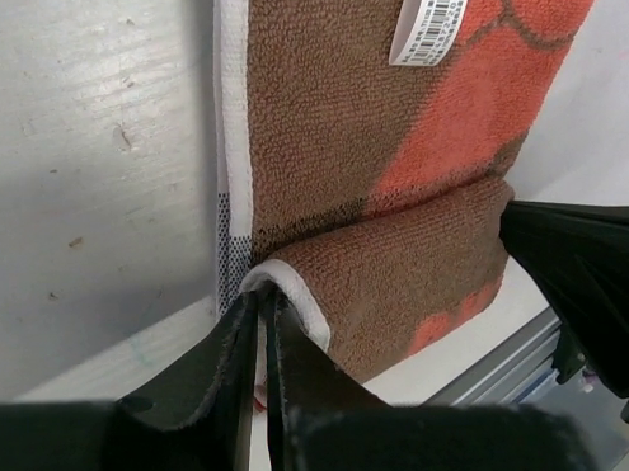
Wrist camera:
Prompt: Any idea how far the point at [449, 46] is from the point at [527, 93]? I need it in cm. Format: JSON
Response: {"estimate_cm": 5.7}

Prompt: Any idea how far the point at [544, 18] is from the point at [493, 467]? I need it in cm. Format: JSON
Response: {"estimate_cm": 16.9}

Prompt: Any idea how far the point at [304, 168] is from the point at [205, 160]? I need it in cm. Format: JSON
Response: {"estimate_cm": 2.8}

